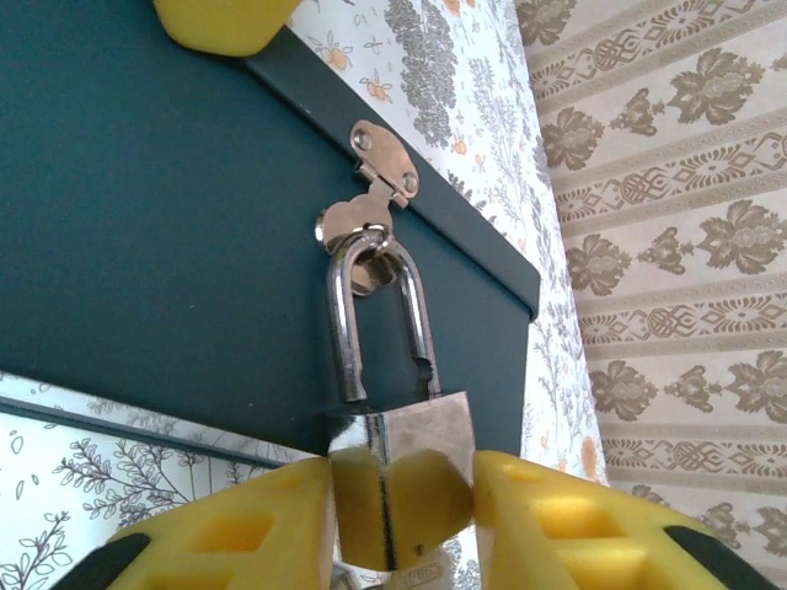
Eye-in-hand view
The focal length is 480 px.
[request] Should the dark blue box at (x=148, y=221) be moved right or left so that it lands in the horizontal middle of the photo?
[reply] right
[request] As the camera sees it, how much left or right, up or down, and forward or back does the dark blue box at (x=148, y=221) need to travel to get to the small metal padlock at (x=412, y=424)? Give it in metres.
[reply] right: 0.040, down: 0.033, forward: 0.011
